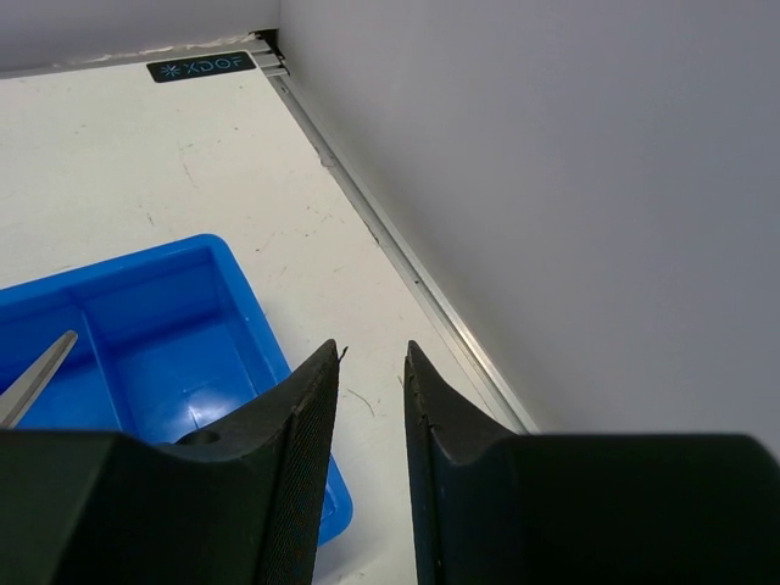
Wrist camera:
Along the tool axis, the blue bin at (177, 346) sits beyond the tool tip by 109 mm.
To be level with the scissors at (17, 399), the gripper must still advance 21 mm.
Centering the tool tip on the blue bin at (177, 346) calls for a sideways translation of 149 mm left.
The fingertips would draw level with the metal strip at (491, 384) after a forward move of 119 mm.
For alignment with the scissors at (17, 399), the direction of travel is left.
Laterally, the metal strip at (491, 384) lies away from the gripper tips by 91 mm right.
